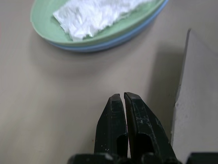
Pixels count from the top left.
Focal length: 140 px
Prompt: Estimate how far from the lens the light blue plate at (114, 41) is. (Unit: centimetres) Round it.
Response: 15 centimetres

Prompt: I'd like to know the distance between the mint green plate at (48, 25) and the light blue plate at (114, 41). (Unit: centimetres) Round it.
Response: 11 centimetres

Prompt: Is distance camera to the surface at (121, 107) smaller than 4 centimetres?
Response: Nope

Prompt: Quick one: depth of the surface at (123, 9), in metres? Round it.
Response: 0.16 metres

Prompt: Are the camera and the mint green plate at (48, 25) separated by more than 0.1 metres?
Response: Yep

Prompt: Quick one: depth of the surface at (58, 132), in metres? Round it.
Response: 0.14 metres

